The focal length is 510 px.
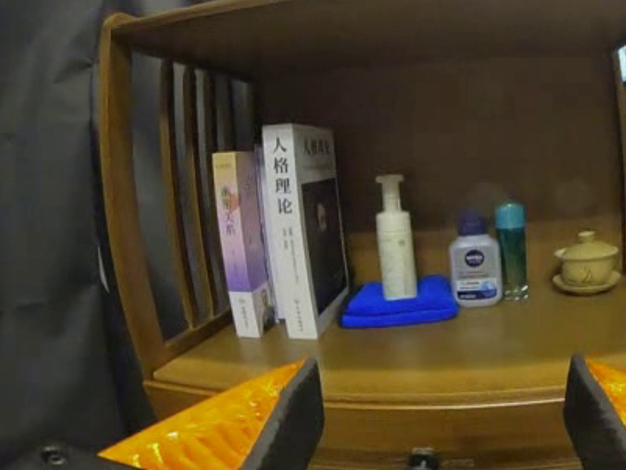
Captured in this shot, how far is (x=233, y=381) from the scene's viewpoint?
1.542 feet

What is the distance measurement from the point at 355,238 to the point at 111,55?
0.44 m

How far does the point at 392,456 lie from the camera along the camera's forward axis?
0.41 metres

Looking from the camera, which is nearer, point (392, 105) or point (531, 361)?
point (531, 361)

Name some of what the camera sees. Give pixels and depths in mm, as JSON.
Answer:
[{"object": "folded blue cloth", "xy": [383, 313], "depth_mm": 578}, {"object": "saucer", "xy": [579, 289], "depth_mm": 554}, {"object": "teal bottle", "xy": [511, 252], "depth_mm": 586}, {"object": "white pump bottle", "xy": [395, 239], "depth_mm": 620}]

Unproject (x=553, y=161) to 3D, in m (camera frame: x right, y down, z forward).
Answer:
(0.325, -0.111, 0.634)

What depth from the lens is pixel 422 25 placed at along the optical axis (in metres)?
0.47

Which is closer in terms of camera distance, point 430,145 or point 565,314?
point 565,314

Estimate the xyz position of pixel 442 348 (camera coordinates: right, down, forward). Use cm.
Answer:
(12.3, 13.3, 49.1)

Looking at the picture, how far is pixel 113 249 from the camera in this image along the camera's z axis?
46.4cm

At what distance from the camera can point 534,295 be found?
598 millimetres

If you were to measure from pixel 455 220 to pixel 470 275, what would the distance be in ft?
0.43

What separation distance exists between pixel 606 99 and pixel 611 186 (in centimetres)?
14.3

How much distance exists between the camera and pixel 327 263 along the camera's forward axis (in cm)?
61.4

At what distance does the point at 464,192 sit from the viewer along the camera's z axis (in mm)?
682

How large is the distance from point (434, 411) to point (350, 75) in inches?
21.10

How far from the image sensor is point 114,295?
3.309ft

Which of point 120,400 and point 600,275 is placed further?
point 120,400
